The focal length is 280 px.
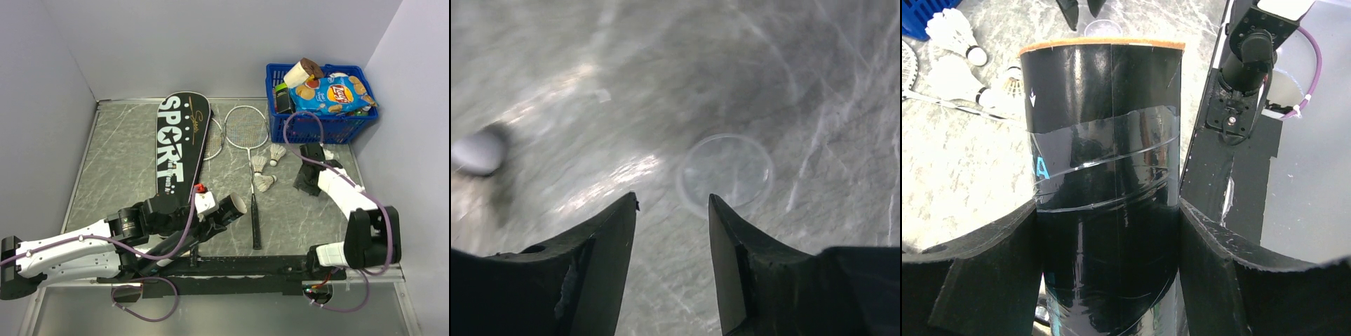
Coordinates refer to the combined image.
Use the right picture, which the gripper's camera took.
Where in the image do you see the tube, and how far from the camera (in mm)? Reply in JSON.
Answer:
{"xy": [1105, 140], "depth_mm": 93}

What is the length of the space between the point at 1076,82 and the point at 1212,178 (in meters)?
0.33

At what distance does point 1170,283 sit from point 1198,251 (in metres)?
0.01

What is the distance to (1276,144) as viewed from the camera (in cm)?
40.4

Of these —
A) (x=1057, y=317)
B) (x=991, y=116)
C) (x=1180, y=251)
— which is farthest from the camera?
(x=991, y=116)

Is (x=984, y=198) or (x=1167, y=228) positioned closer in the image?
(x=1167, y=228)

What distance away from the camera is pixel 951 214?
35.6 centimetres

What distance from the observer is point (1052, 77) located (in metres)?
0.09

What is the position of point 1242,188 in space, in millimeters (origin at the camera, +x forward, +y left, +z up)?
(377, -161, -25)

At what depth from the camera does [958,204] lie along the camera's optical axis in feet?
1.19

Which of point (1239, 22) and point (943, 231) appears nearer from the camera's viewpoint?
point (1239, 22)

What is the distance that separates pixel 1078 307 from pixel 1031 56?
0.305 feet

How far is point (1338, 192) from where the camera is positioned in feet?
1.25

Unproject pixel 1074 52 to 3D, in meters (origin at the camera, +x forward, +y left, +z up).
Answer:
(0.088, 0.016, 0.038)

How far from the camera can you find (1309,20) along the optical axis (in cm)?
50.4

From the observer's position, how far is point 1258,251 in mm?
78

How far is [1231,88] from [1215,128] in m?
0.07

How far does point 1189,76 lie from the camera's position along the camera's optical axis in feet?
1.48
